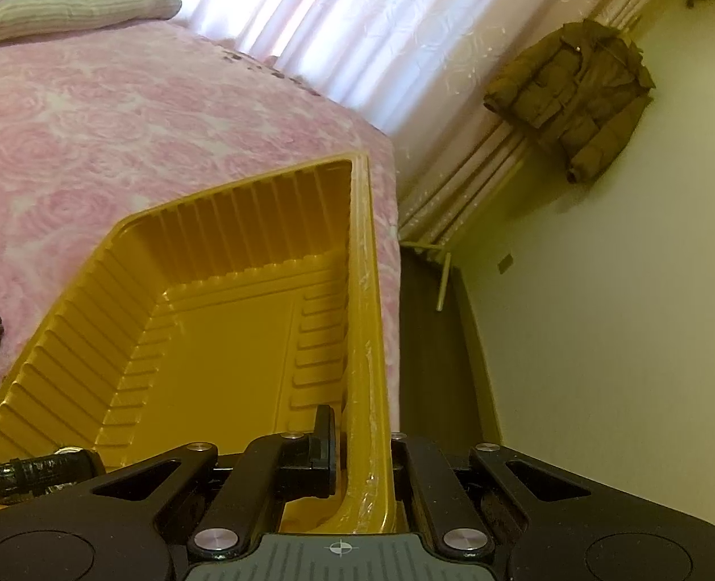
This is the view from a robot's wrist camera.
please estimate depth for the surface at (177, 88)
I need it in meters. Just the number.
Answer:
0.709
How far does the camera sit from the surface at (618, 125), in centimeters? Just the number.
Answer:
143.3
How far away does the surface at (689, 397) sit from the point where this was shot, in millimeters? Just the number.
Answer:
796
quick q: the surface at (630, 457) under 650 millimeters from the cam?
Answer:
no
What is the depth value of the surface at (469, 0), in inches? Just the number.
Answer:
57.5
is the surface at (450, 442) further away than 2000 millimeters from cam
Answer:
no
